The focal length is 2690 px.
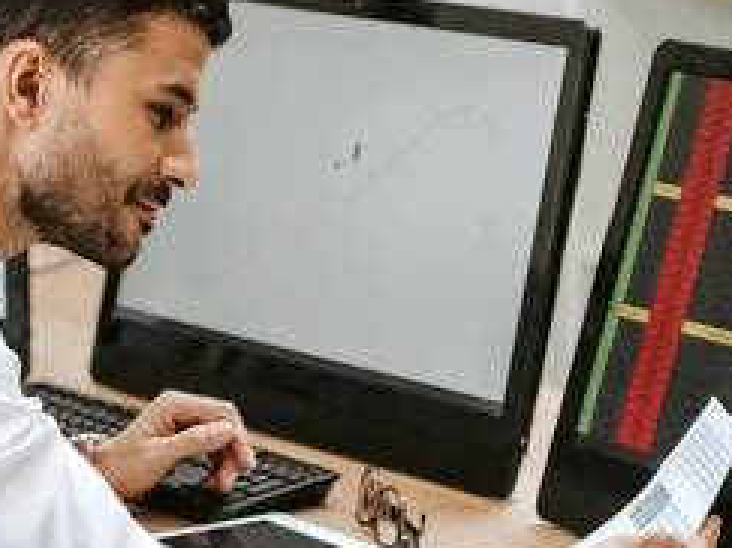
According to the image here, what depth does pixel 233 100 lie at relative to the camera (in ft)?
8.32

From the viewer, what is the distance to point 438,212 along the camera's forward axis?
2.34 meters

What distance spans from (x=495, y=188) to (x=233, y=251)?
34 centimetres

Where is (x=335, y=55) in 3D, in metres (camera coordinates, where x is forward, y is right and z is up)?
(2.45, -0.03, 0.20)

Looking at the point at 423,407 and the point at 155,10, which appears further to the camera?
the point at 423,407

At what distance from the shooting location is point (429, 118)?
2.35m

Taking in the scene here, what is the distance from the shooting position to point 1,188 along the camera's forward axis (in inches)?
77.7

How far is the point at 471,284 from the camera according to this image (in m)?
2.31

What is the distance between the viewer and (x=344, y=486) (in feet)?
7.65

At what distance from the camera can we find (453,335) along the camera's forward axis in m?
2.33

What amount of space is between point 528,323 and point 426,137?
21cm

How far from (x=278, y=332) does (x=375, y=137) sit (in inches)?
8.5

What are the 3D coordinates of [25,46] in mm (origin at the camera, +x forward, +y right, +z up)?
(1917, -242, 162)

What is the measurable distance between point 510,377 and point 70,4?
56 cm

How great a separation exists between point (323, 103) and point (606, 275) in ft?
1.32

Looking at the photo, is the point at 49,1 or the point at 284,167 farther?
the point at 284,167

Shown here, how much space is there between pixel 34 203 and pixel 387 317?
497mm

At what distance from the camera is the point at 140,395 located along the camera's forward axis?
2.61 m

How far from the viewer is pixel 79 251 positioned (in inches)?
79.9

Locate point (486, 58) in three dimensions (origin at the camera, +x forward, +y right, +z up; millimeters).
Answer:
(2298, 103, 183)
